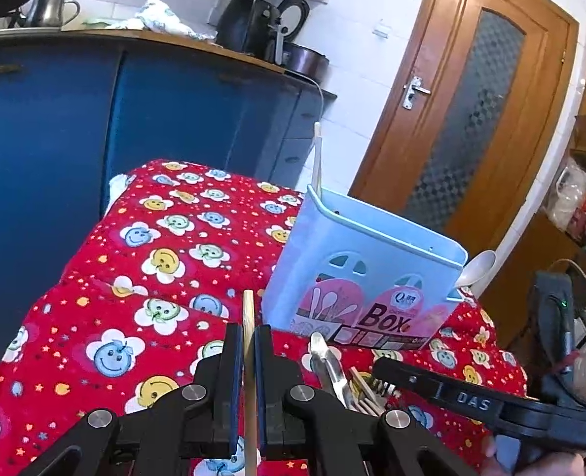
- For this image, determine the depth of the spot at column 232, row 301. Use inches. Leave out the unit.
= 10.8
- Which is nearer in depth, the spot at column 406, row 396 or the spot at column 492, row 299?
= spot at column 406, row 396
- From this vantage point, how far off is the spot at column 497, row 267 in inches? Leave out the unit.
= 52.2
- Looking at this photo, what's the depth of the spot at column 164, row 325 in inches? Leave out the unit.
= 8.0
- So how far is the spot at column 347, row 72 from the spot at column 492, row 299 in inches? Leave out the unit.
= 52.9
